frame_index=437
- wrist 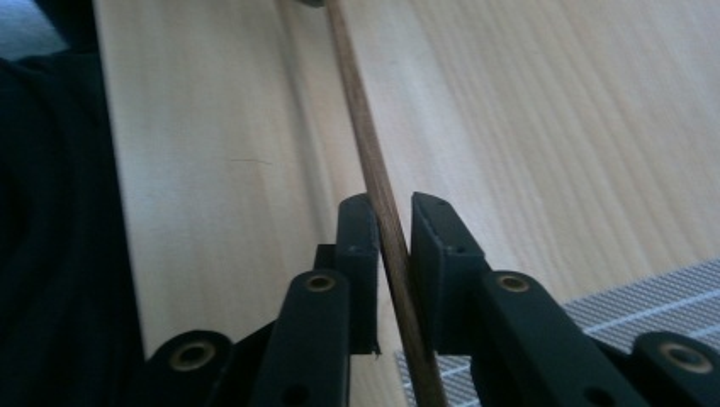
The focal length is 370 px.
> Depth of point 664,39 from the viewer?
187 mm
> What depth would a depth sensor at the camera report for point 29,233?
180 mm
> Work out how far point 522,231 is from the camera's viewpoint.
159 mm
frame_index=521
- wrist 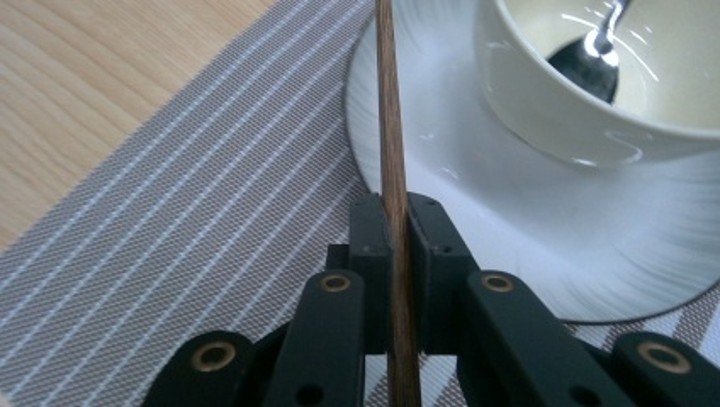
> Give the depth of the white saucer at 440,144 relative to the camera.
176 mm
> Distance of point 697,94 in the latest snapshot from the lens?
159 mm
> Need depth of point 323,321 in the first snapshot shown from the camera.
61 mm
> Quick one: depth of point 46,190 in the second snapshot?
172 mm
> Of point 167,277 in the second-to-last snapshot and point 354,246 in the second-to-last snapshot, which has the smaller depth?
Point 354,246 in the second-to-last snapshot
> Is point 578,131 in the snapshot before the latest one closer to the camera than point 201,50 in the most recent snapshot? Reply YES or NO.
YES
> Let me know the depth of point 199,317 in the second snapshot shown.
156 mm
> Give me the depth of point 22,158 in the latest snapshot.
177 mm
